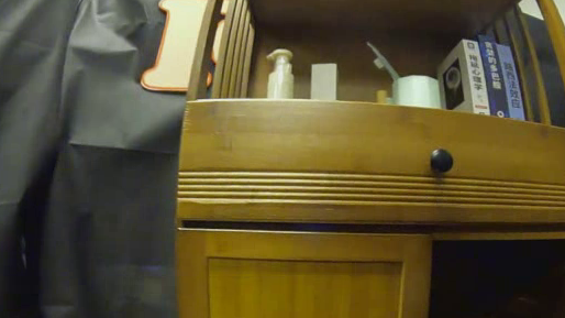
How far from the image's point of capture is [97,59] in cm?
80.5

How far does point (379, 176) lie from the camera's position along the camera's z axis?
1.161 ft

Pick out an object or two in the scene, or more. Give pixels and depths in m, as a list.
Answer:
- wooden shoe cabinet (385,161): 0.358 m

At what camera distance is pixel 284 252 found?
0.34 m

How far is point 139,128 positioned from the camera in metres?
0.78

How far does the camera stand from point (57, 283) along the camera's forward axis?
0.56 meters

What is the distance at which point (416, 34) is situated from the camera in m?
0.81

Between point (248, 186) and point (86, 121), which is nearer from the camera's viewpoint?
point (248, 186)

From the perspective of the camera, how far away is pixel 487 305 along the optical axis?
0.57 m

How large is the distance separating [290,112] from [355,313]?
0.25 metres

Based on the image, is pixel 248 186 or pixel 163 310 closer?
pixel 248 186

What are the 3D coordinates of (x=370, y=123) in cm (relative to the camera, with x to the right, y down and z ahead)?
(9.3, -4.5, 36.8)

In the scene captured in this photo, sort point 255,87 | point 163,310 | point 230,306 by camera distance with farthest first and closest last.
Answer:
point 255,87
point 163,310
point 230,306

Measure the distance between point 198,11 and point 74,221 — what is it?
2.356ft

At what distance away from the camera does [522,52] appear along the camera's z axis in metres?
0.60

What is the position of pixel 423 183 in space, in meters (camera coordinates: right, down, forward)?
(0.149, 0.026, 0.351)

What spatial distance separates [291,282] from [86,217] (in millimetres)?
540

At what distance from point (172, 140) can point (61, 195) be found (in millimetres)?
290
